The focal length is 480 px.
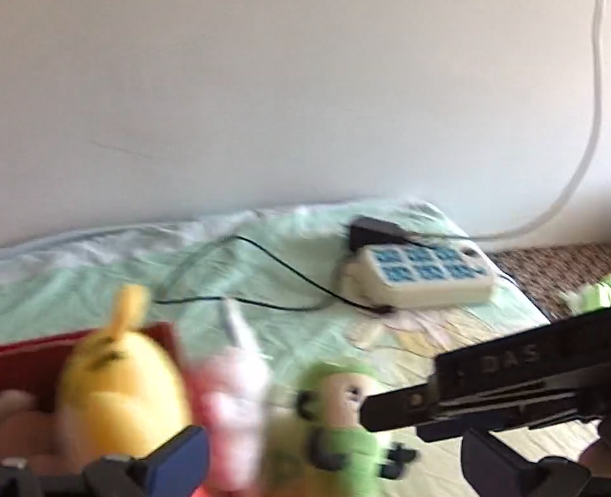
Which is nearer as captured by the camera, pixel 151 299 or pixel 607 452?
pixel 607 452

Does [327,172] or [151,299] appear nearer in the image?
[151,299]

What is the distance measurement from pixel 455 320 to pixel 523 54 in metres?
0.488

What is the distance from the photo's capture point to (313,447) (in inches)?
10.92

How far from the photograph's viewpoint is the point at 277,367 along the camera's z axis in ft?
1.443

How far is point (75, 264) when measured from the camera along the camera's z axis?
1.850 ft

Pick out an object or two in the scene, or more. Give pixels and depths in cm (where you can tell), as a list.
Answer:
- green sheet (133, 275)
- white power strip (422, 272): 54.0 cm
- yellow plush (120, 392): 20.3 cm
- white bunny plush (235, 411): 30.9 cm

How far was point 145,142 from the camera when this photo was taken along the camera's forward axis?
0.604 metres

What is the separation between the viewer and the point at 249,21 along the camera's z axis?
567 millimetres

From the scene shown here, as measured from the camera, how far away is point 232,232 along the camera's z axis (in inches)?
24.83

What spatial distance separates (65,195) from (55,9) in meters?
0.254

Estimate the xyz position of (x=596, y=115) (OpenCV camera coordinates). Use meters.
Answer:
(0.567, -0.287, 0.802)

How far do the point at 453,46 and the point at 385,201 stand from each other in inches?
10.68

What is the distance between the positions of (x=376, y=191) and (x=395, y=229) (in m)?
0.160

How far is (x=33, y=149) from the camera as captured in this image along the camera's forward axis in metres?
0.553

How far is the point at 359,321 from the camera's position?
0.505 m

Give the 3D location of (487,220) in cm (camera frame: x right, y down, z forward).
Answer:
(34.1, -6.0, 85.7)

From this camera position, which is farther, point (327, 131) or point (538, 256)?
point (538, 256)
